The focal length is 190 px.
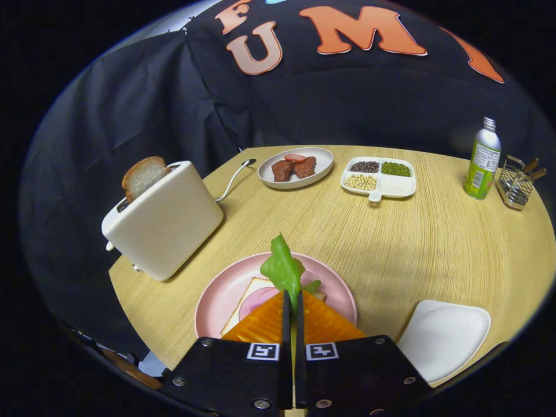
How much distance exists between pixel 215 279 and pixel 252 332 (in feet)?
0.604

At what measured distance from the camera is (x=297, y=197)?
1.331ft

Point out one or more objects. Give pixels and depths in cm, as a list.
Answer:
- bread [256,284]: 22.9 cm
- leafy greens [283,269]: 15.4 cm

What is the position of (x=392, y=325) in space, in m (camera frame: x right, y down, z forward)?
(0.130, 0.156, 0.148)

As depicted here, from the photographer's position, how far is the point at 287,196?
1.385ft

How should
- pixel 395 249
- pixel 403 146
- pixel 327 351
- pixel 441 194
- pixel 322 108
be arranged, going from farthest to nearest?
pixel 322 108 → pixel 403 146 → pixel 441 194 → pixel 395 249 → pixel 327 351

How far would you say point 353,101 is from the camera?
51.8cm

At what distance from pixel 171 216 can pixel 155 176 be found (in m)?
0.085

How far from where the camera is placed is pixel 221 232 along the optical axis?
38.8 cm

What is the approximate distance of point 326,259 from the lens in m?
0.261

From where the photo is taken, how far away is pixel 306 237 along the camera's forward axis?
0.308 metres

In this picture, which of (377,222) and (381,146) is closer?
(377,222)

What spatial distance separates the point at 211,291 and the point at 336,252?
0.638 ft

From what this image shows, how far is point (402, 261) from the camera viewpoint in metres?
0.211

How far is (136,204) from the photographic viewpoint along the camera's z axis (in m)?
0.236

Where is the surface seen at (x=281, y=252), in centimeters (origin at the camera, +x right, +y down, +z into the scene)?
(0.3, 4.4, 16.4)

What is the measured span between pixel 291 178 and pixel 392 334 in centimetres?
42.4
